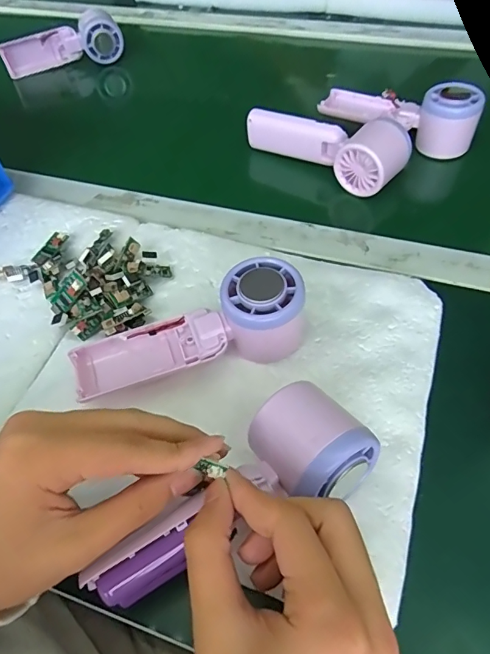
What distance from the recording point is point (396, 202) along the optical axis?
1.540 ft

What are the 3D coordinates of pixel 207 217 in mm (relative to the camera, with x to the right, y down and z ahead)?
(-37, -107, 438)

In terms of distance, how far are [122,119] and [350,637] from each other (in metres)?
1.076

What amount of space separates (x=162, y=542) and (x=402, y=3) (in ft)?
2.559

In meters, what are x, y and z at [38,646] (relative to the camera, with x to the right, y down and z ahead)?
(-0.145, 0.224, 0.310)

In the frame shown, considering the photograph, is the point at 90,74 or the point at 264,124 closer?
the point at 264,124

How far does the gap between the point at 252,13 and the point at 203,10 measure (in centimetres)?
8.7

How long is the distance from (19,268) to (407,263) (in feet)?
1.088

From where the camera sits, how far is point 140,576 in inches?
8.85

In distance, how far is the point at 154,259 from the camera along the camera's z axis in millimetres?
369

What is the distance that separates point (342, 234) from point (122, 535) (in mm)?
310

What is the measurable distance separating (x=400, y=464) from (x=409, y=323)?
109mm

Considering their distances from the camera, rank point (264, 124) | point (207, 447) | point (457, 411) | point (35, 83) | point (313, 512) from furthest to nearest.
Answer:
point (35, 83) → point (264, 124) → point (457, 411) → point (207, 447) → point (313, 512)

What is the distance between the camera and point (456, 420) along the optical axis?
0.316 metres

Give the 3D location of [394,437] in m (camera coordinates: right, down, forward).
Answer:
(0.097, 0.072, 0.291)

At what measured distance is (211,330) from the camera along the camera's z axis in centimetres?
30.5

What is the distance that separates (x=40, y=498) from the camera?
0.188 meters

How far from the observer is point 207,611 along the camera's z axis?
0.177 m

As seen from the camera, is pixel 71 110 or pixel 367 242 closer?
pixel 367 242

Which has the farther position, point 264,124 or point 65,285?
point 264,124

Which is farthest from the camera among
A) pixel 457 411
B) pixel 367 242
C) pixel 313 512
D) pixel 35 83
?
pixel 35 83

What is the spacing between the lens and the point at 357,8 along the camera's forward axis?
0.673 meters

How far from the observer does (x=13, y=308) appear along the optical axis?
0.363 m
